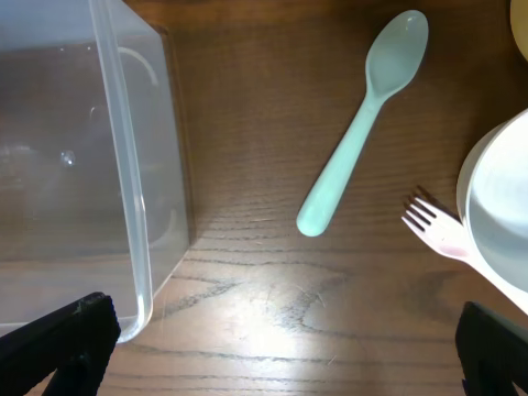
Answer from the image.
<question>Suppose two grippers wait at opposite side edges of the image. Which one, right or left, has the longer reach to the container @ x=61, y=220?</question>
<answer>right</answer>
<question>Looking at this photo's reflection in a mirror, which side of the picture is the spoon @ x=396, y=53 on, left or right?</question>
<answer>left</answer>
